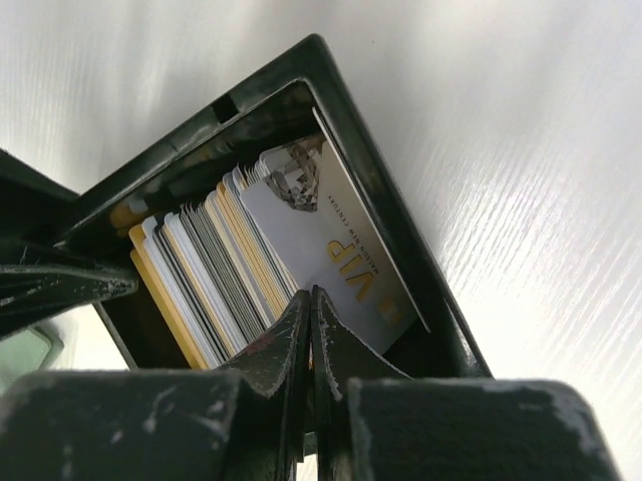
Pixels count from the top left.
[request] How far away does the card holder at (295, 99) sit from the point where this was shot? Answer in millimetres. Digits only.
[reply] 137
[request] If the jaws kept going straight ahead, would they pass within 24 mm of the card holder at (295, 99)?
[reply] No.
